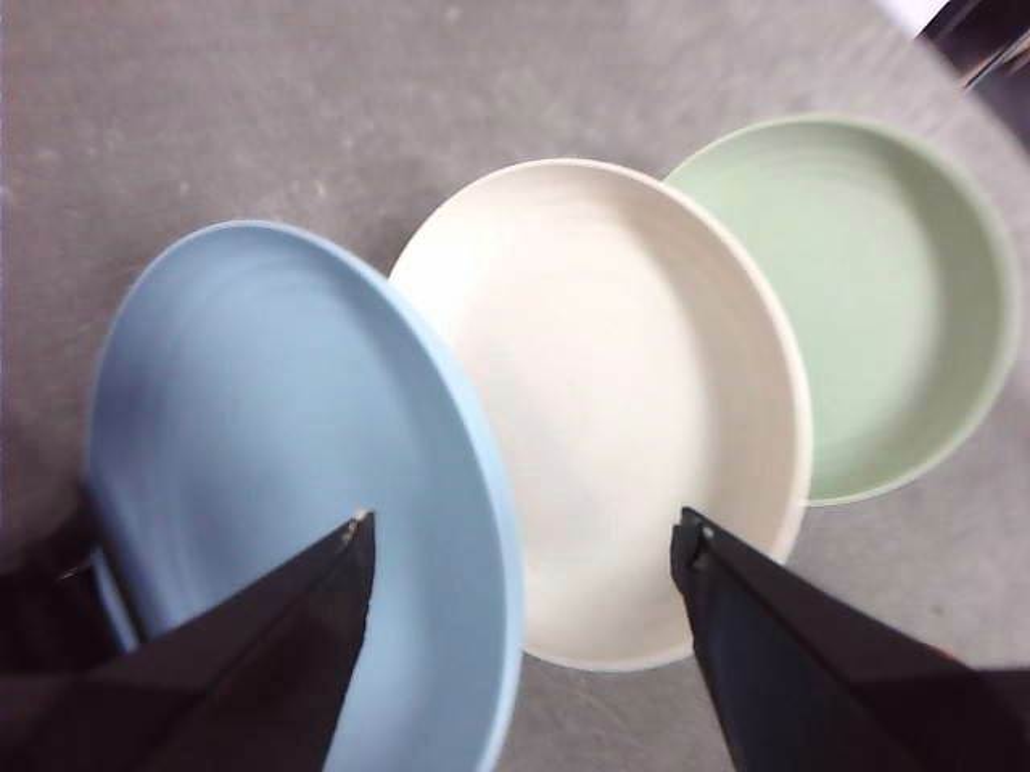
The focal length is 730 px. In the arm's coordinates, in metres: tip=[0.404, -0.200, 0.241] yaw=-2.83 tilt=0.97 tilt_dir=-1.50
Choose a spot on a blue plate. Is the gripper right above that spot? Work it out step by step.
Blue plate: at (277, 398)
Where the gripper would land: (410, 661)
Offset right in the image ≈ -0.053 m
Offset up in the image ≈ 0.083 m
Image right, in the arm's axes = (cos(yaw), sin(yaw)) = (cos(-2.83), sin(-2.83)) = (-0.952, -0.307)
Image up, in the arm's axes = (-sin(yaw), cos(yaw)) = (0.307, -0.952)
Move = offset right · image right + offset up · image up = -0.053 · (-0.952, -0.307) + 0.083 · (0.307, -0.952) = (0.076, -0.063) m
Goal = tip + move = (0.404, -0.200) + (0.076, -0.063) = (0.480, -0.263) m
Distance to move = √(0.076² + (-0.063)²) = 0.099 m
Lined up (within 0.02 m)? 0.099 ≥ 0.02, so no
